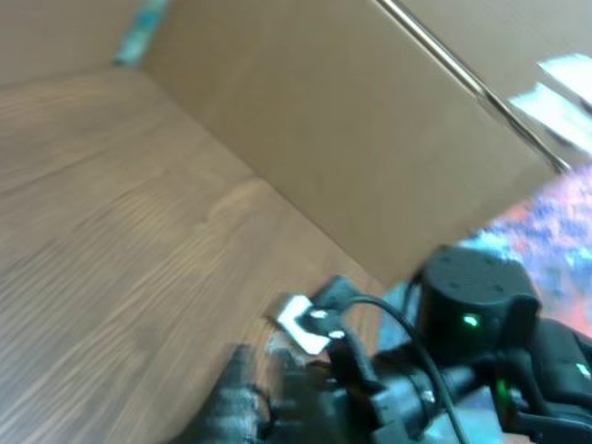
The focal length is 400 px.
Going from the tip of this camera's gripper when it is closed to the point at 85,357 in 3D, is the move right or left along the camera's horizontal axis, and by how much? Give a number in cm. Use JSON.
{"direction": "left", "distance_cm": 23.0}

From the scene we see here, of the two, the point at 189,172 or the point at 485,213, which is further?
the point at 485,213

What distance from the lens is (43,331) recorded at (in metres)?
0.422

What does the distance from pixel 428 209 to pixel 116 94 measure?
68.6 centimetres

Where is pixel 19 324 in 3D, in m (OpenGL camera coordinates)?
(-0.298, -0.111, -0.408)

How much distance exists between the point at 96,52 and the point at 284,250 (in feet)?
1.771

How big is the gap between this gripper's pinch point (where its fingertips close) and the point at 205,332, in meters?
0.501

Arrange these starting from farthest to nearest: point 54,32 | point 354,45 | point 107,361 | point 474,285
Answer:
point 354,45
point 54,32
point 107,361
point 474,285

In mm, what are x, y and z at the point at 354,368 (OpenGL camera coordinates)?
(39, -98, -272)

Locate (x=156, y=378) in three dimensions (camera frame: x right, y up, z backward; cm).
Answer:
(-17.1, -19.0, -47.5)

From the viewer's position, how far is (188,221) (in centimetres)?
68.3

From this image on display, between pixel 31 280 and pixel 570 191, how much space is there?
0.919 m

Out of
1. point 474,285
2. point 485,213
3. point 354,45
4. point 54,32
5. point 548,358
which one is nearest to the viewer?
point 474,285

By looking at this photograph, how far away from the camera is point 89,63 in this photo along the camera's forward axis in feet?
2.506

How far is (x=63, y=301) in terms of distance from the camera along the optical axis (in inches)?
17.96

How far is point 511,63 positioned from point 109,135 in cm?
71.4

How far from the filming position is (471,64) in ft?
2.404

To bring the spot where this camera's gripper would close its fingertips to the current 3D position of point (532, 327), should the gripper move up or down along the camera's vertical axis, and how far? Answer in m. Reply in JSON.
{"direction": "down", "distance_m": 0.036}

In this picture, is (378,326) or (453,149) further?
(378,326)

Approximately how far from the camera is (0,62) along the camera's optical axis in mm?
564

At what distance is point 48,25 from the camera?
1.957 feet

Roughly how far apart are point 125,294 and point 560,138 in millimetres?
778

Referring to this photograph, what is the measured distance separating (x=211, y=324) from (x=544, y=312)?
0.768 m

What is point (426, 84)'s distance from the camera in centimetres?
76.4

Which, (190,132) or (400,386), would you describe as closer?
(400,386)

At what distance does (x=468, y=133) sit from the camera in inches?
30.93

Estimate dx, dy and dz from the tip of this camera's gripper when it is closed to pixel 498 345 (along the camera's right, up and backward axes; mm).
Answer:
(144, -50, -185)
